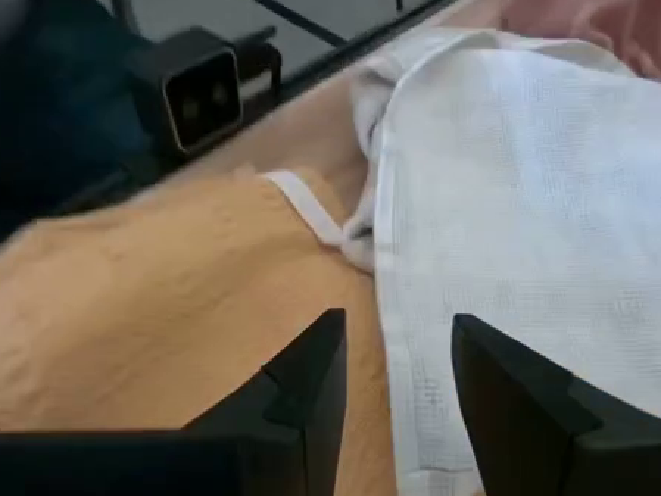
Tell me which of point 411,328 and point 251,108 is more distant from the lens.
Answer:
point 251,108
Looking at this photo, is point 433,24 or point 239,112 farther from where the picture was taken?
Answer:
point 433,24
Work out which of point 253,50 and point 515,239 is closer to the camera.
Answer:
point 515,239
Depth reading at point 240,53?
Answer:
0.251 meters
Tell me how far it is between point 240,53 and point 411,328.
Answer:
0.173 meters
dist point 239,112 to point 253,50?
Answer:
0.036 meters
